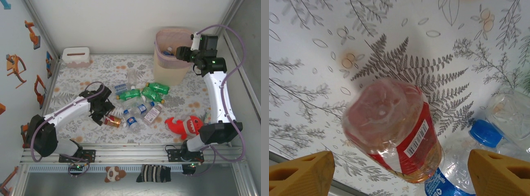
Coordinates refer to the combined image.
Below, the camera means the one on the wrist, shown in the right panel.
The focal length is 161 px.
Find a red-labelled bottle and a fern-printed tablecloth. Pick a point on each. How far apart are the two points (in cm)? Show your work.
Red-labelled bottle: at (395, 130), depth ≈ 9.6 cm
Fern-printed tablecloth: at (318, 61), depth ≈ 13.0 cm
Gap in the image plane ≈ 8.0 cm
Depth gap = 13.0 - 9.6 = 3.4 cm
Total distance = sqrt(gap in the image plane^2 + depth gap^2) = sqrt(8.0^2 + 3.4^2) = 8.7 cm
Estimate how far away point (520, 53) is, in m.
0.16
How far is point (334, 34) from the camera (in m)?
0.12
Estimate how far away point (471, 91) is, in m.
0.17
